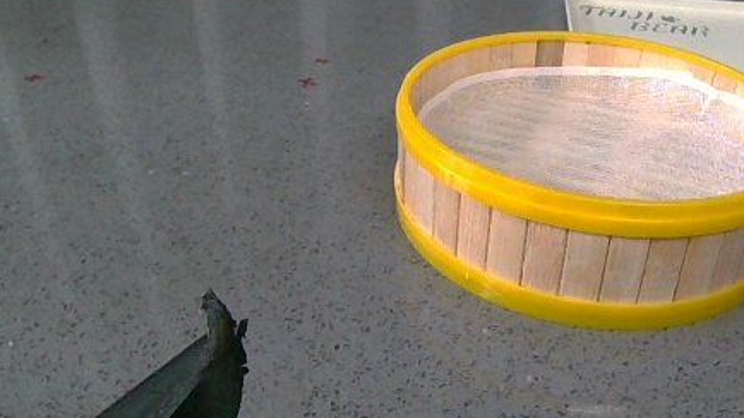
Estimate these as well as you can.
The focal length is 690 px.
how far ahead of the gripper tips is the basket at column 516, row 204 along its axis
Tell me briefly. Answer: 174 mm ahead.
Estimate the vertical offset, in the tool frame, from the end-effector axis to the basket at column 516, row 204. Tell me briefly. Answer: The gripper should go 75 mm down.
